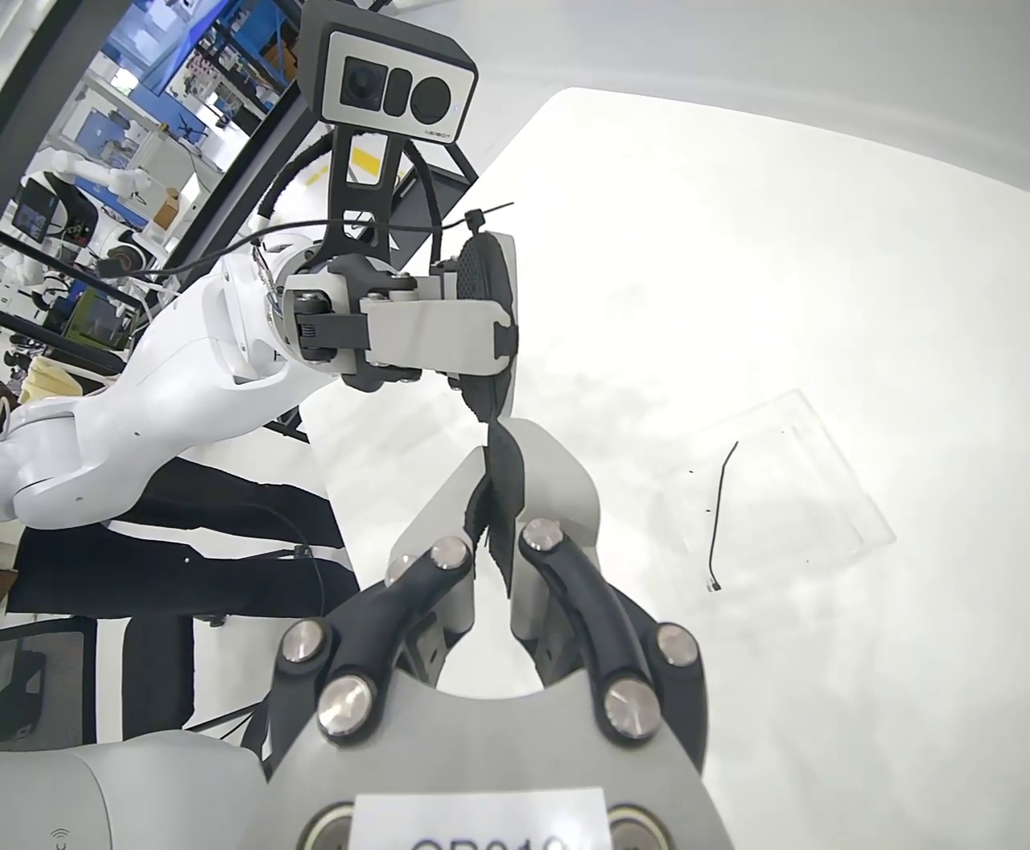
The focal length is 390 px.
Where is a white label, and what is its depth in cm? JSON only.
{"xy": [570, 819], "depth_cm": 4.7}
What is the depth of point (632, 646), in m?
0.063
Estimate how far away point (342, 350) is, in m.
0.145
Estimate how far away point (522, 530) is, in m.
0.082
